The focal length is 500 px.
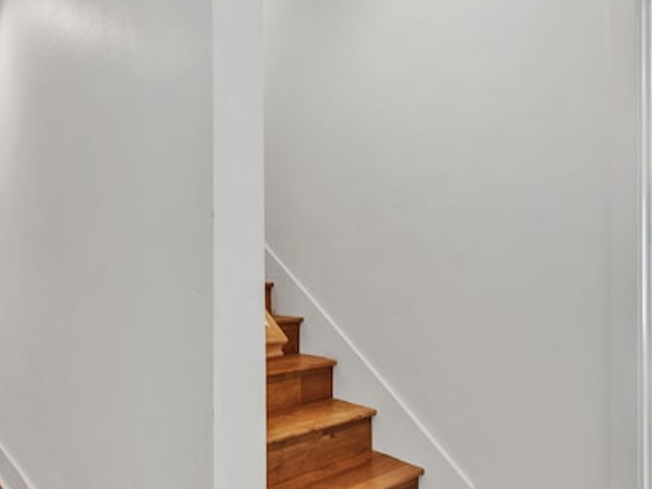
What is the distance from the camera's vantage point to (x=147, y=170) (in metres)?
1.22

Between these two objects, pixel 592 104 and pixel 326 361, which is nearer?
pixel 592 104

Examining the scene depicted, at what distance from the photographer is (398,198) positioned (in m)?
2.08

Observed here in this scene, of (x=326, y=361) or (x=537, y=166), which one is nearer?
(x=537, y=166)

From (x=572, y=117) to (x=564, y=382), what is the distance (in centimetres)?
82

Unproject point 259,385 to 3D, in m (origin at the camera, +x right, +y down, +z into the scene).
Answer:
(-0.14, 0.30, 1.02)

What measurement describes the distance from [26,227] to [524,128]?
210cm

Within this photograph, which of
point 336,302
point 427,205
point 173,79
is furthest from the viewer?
point 336,302

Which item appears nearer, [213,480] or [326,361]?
[213,480]

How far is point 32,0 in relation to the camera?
2.24 meters

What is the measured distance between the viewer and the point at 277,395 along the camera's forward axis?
204cm

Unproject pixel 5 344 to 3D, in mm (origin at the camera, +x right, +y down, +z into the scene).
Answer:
(-1678, 525, 2537)

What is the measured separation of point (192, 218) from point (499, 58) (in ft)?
4.24

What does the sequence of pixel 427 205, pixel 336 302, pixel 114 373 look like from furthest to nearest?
pixel 336 302
pixel 427 205
pixel 114 373

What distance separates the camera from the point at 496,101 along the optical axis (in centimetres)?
178

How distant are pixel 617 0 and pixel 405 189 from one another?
895mm

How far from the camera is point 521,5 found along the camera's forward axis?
5.67 feet

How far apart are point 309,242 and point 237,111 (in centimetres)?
152

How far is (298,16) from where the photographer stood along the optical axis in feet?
8.64

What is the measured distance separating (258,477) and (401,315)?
3.78 ft

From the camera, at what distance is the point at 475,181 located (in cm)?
182

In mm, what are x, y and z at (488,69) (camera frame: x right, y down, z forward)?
(566, -610, 1806)

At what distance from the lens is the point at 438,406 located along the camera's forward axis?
6.20ft
